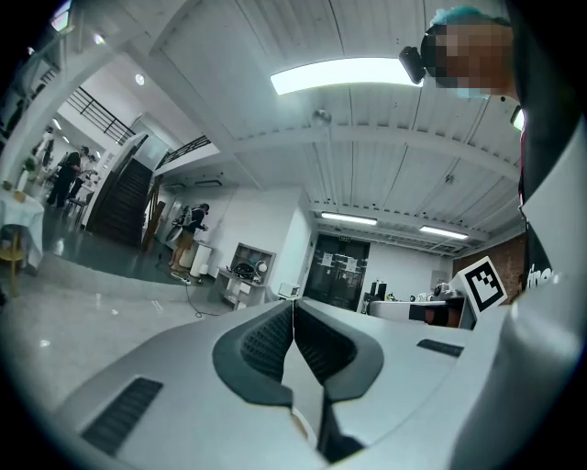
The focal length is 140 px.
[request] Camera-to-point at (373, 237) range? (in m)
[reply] Estimated at 4.59 meters.
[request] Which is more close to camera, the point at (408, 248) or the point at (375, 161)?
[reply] The point at (375, 161), by the look of it.
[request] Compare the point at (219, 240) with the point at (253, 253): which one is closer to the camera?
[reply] Pretty sure it's the point at (253, 253).
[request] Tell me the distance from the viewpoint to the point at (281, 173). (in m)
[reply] Somewhere near 3.01 meters.
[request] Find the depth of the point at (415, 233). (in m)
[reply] The depth is 3.61 meters.
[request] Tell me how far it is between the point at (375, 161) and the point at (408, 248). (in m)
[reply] My estimate is 4.33 meters.
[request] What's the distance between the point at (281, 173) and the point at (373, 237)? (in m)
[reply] That's roughly 3.84 meters.
